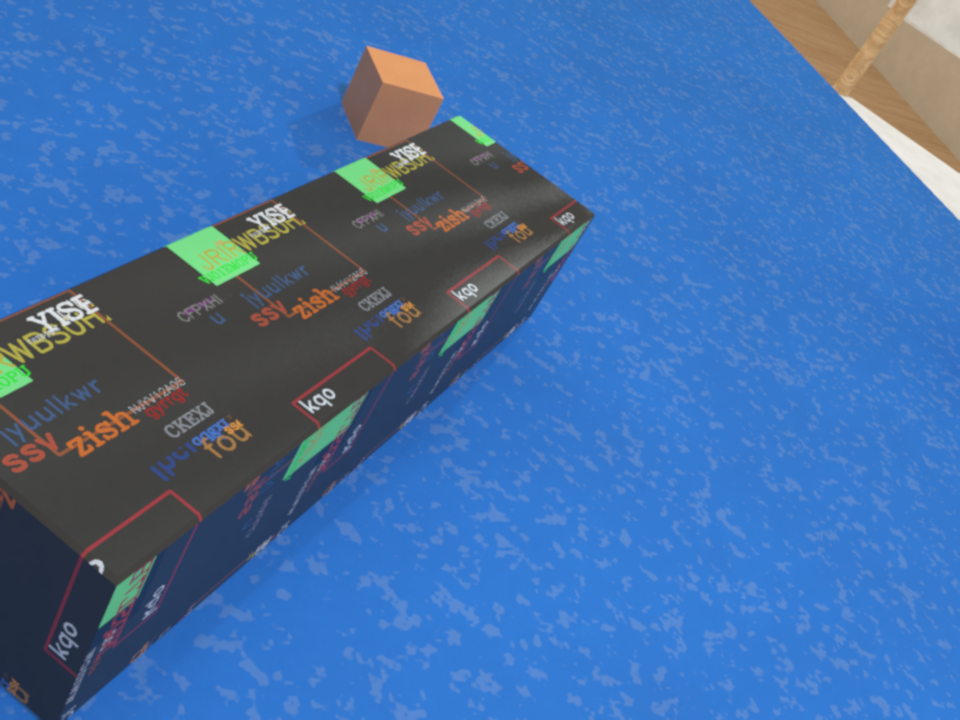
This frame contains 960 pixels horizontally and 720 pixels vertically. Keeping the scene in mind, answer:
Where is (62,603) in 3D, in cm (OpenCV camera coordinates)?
(-6.3, 3.7, 16.9)

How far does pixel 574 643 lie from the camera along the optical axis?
0.828 feet

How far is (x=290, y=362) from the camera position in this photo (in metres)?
0.214

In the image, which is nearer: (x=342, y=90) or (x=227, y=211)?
(x=227, y=211)

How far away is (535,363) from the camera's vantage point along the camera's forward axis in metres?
0.328

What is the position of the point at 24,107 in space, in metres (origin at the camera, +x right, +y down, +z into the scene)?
(-0.124, -0.069, 0.306)

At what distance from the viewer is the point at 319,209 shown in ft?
0.843

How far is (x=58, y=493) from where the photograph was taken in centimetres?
16.8

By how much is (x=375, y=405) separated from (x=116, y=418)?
6.2 cm

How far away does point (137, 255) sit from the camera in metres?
0.282

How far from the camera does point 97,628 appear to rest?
0.550 feet

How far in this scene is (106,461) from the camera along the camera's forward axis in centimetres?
17.6

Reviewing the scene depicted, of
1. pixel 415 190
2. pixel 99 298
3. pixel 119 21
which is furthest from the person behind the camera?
pixel 119 21

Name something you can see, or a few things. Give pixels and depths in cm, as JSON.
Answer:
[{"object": "cube", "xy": [390, 98], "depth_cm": 37.0}]

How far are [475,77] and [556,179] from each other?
67mm

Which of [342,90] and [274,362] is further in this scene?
[342,90]

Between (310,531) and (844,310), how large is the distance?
29.0 cm

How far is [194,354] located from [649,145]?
330 millimetres
